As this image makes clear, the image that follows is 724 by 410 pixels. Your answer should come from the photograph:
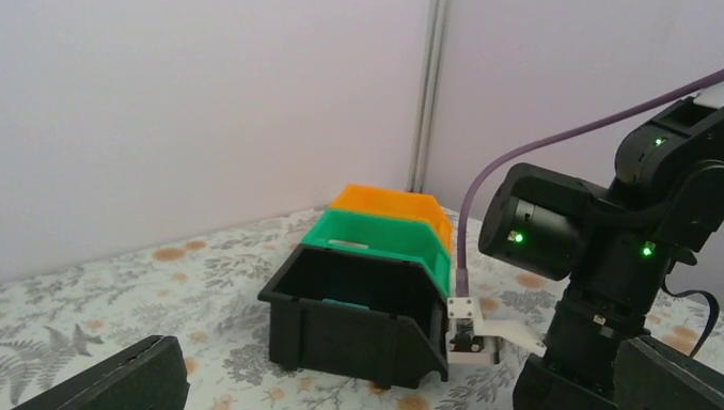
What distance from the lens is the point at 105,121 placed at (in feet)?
1.875

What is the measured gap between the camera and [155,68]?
0.592m

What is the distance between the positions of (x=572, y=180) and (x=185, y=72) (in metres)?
0.512

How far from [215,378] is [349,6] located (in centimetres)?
60.3

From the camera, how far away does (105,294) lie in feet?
1.791

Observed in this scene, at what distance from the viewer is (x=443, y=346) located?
0.441 metres

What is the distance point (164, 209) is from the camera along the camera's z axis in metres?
0.663

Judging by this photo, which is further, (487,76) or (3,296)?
(487,76)

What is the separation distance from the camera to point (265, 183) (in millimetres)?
767

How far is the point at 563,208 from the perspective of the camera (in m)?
0.295

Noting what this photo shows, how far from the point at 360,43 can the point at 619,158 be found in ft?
1.925

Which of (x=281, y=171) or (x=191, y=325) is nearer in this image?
(x=191, y=325)

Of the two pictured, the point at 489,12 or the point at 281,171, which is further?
the point at 489,12

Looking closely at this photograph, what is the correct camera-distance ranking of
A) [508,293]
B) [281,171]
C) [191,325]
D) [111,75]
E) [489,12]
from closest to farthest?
[191,325]
[111,75]
[508,293]
[281,171]
[489,12]

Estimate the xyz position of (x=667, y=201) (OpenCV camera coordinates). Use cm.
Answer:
(18.2, -0.2, 26.2)

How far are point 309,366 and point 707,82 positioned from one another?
40.1 cm

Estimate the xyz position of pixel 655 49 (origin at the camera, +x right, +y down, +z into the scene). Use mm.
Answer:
(449, -238, 669)

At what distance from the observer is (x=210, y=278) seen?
597mm

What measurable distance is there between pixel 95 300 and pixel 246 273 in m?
0.168

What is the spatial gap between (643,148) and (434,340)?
252mm

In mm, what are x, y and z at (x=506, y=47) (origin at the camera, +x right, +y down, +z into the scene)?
(270, -294, 838)

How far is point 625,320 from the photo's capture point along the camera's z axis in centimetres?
29.2

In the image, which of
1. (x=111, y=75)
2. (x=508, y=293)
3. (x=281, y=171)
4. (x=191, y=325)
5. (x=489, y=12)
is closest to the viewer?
(x=191, y=325)
